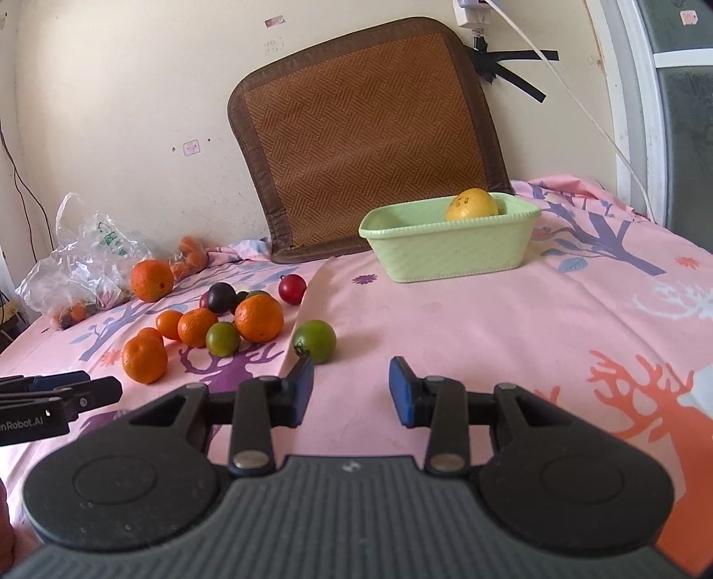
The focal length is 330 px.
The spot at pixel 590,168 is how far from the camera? It's about 44 cm away.
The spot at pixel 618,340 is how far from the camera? It's about 16 cm away.
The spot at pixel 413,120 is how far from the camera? It's about 44 cm away.
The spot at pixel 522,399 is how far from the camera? It's about 8 cm away.
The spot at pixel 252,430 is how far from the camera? It's about 7 cm away.
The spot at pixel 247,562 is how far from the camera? It's about 3 cm away.
